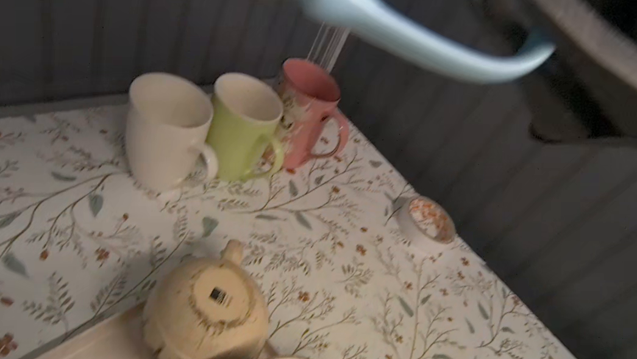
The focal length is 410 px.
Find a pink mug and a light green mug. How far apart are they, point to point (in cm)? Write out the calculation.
Pink mug: at (305, 127), depth: about 54.3 cm
Light green mug: at (236, 125), depth: about 45.8 cm
Difference across the image: about 7.9 cm
Depth difference = 54.3 - 45.8 = 8.5 cm
Straight-line distance = sqrt(difference across the image^2 + depth difference^2) = sqrt(7.9^2 + 8.5^2) = 11.6 cm
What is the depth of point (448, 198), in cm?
73.2
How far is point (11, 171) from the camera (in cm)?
40.9
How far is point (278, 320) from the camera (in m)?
0.442
